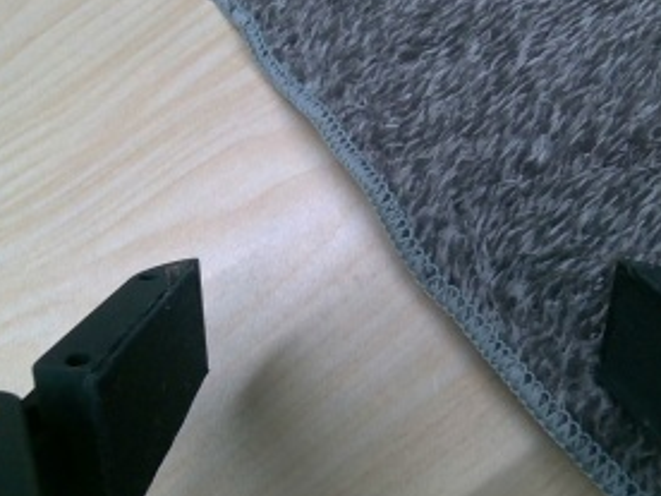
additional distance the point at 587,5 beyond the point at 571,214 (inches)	1
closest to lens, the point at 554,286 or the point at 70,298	point at 554,286
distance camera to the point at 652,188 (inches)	4
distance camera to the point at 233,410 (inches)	4
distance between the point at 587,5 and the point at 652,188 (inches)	2
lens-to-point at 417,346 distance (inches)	4
